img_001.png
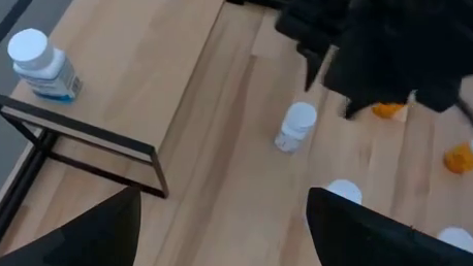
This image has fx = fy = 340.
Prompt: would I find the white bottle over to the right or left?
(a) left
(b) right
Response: a

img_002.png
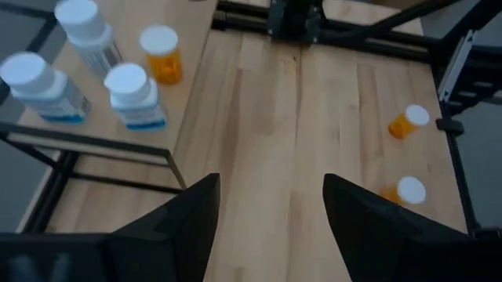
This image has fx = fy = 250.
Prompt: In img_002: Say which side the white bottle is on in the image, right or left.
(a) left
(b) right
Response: a

